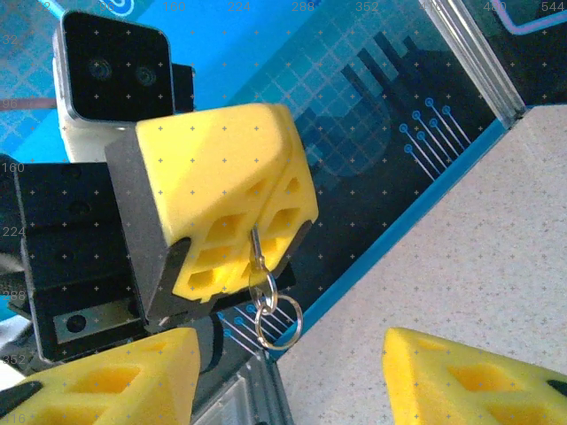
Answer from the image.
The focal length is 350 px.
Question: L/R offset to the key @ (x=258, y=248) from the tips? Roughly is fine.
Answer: left 1cm

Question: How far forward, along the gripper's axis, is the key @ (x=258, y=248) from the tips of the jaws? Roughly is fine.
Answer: 2cm

